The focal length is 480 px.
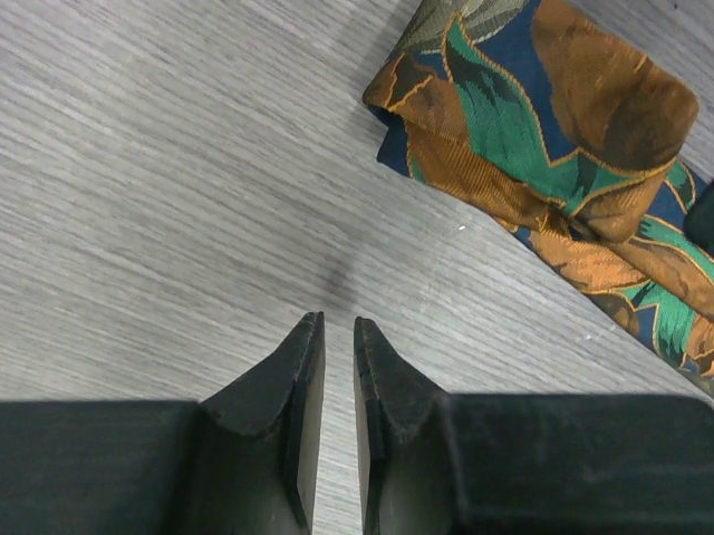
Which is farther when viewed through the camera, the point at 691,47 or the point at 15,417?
the point at 691,47

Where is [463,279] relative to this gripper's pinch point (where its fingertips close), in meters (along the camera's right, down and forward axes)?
(0.042, -0.015, 0.013)

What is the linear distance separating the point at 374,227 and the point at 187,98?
0.065 m

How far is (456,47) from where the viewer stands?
102 millimetres

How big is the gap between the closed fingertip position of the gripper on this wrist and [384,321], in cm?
2.2

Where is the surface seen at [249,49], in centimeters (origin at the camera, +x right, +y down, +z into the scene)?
(-2.8, -5.7, 12.6)

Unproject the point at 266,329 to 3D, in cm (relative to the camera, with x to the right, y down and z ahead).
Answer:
(-3.1, 2.1, 16.1)

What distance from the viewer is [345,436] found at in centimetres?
18.4

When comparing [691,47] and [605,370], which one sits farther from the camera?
[605,370]

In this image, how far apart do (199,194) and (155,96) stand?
2.9 cm

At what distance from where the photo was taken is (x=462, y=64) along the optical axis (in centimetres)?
10.2

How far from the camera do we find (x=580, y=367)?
0.602ft

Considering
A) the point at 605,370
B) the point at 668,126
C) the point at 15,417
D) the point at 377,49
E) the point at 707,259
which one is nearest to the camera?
the point at 15,417

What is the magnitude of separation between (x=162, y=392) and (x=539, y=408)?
15.9cm

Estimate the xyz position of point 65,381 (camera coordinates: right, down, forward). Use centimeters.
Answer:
(-9.9, 3.9, 16.0)

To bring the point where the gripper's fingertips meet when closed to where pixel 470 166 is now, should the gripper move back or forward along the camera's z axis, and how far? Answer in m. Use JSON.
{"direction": "back", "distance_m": 0.035}

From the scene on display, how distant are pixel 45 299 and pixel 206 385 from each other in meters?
0.058

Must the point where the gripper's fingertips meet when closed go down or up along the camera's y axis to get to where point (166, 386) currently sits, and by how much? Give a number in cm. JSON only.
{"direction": "down", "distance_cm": 2.3}

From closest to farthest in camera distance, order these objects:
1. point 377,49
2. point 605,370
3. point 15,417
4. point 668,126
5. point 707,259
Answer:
point 15,417 < point 668,126 < point 377,49 < point 707,259 < point 605,370

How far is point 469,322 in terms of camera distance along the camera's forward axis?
0.169m

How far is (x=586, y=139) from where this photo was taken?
0.102 meters

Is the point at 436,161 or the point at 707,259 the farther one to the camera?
the point at 707,259

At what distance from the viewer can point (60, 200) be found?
0.136 meters

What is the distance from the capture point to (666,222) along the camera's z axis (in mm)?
145

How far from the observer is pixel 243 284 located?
0.153 metres

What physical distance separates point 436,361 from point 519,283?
0.131 ft

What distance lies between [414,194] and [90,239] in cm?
9.8
